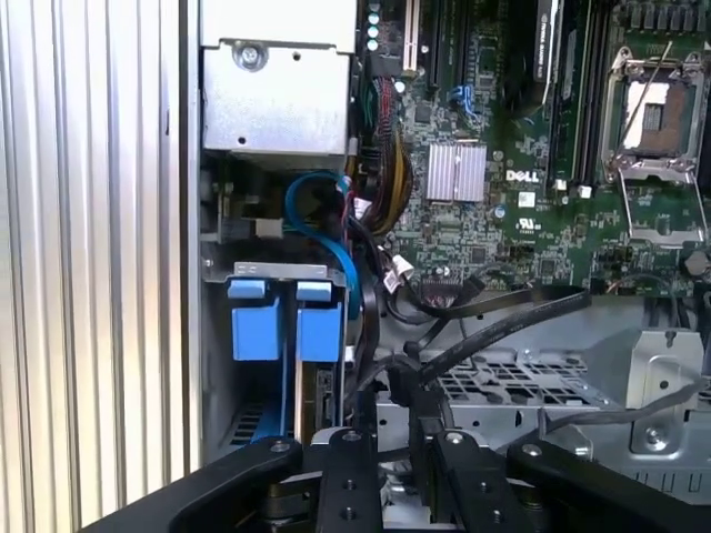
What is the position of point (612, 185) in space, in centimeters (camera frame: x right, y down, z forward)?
(20.2, -6.7, 34.3)

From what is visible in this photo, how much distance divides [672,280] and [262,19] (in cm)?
36.3

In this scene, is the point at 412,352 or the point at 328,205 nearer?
the point at 328,205

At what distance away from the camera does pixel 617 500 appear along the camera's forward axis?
8.8 centimetres

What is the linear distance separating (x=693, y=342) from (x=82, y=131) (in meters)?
0.463

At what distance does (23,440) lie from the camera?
36.9cm

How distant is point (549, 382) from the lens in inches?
12.76

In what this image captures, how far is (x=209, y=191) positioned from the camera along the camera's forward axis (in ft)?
0.674

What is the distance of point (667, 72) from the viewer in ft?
1.084

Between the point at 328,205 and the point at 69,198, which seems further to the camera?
the point at 69,198

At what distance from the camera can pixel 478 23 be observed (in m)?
0.322

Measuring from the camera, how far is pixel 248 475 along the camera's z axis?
9.8 cm

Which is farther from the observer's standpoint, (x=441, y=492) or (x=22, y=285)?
(x=22, y=285)

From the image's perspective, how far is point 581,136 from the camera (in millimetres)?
326

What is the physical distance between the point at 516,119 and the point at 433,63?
2.98 inches

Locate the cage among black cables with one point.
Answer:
[489, 318]

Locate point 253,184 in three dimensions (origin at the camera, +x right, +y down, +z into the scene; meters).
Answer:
(-0.057, -0.048, 0.245)

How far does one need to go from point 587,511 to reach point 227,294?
0.544 ft
